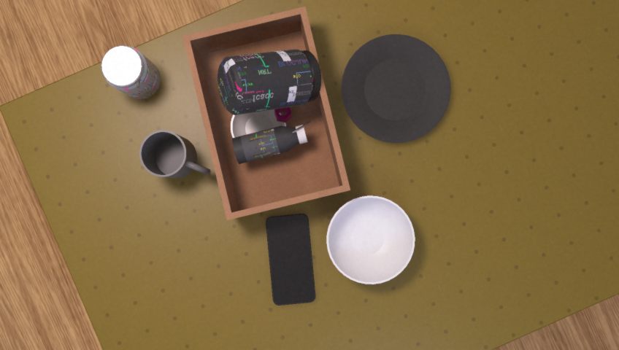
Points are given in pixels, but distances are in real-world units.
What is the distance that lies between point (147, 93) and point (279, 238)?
333 millimetres

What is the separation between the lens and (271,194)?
126.7 cm

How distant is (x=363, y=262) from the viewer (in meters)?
1.257

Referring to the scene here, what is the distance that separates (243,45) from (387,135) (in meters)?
0.295

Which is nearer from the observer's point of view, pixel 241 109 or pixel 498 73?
pixel 241 109

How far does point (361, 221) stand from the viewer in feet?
4.149

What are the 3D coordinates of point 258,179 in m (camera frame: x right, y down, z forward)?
(-0.088, 0.007, 1.268)

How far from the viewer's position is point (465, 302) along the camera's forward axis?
1.265m

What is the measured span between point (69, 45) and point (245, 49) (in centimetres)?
84.4

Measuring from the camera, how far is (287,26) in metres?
1.222

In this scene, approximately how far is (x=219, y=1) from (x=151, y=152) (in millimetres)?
817

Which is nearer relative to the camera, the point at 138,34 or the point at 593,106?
the point at 593,106

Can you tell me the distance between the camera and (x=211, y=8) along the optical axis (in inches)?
76.06

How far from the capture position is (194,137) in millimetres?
1273

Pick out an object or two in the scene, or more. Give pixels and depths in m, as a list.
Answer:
- plate (395, 88): 1.272 m
- phone (290, 259): 1.259 m

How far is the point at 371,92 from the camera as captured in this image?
50.08 inches

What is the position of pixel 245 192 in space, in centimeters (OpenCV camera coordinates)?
(-11.1, 3.0, 126.7)

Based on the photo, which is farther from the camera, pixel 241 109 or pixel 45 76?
pixel 45 76
